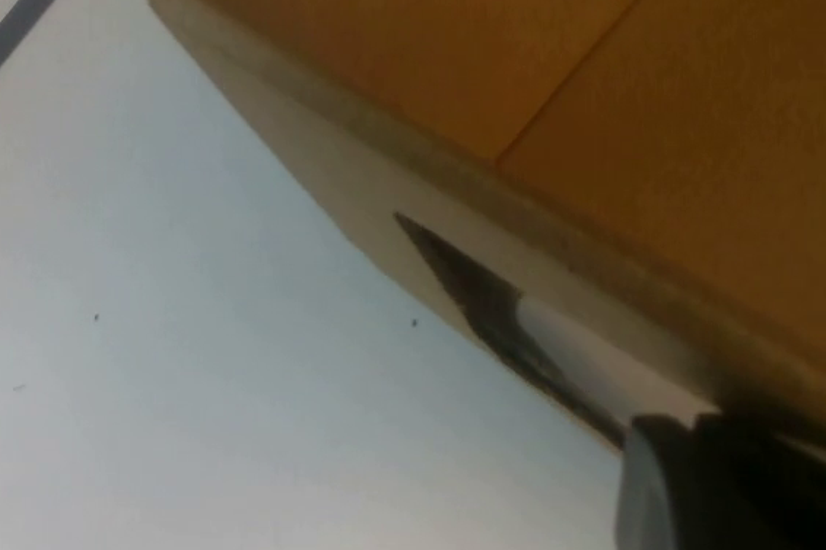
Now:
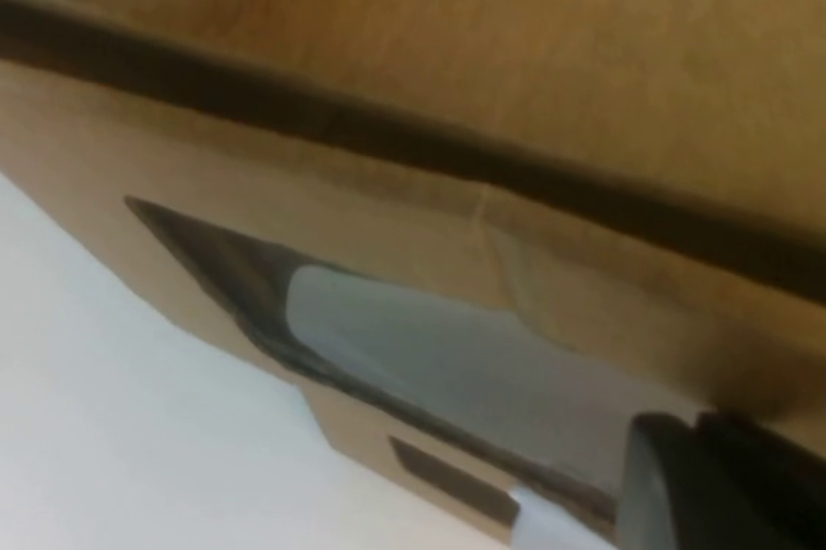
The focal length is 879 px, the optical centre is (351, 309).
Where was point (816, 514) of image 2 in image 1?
on the gripper
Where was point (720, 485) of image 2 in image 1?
on the gripper
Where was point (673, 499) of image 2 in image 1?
on the gripper
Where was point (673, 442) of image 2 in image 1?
on the gripper
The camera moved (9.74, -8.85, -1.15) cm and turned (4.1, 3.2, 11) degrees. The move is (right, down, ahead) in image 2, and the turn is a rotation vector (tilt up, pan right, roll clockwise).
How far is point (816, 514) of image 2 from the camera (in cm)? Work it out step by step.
Same point in image 1: it moves with the camera, so can't triangulate
Estimated depth ≈ 8.8 cm
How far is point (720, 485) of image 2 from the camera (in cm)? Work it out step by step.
Same point in image 1: it moves with the camera, so can't triangulate
Estimated depth ≈ 9.1 cm
